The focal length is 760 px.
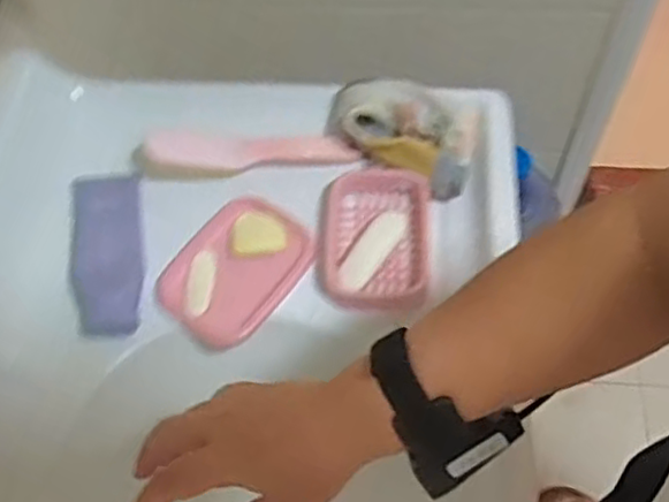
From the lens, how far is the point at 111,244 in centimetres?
65.5

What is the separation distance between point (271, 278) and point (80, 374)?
17.0cm

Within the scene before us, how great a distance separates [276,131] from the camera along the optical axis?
75.4cm

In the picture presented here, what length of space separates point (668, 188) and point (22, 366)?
477 mm

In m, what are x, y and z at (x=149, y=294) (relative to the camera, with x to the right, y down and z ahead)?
(-0.154, 0.036, 0.632)

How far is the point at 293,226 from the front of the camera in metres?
0.670

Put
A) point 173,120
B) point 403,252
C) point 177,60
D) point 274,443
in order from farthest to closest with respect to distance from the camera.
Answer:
point 177,60
point 173,120
point 403,252
point 274,443

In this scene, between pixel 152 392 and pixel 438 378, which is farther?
pixel 152 392

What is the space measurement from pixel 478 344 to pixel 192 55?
2.934 ft

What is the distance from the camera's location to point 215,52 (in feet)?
3.793

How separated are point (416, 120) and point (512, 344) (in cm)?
33.9

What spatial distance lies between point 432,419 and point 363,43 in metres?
0.839

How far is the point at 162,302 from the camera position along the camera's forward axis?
0.635m

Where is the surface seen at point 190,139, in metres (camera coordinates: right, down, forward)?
(-0.127, -0.098, 0.671)

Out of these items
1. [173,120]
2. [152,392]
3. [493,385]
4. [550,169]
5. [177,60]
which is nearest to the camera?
[493,385]

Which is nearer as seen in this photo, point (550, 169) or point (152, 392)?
point (152, 392)

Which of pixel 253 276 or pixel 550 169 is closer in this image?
pixel 253 276

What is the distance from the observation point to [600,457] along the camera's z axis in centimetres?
124.2

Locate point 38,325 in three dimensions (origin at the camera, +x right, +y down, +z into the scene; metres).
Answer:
(-0.235, 0.059, 0.606)

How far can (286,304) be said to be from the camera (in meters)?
0.638

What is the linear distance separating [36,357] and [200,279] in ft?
0.465

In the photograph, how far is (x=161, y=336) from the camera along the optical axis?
0.619m

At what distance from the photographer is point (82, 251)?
64.3cm
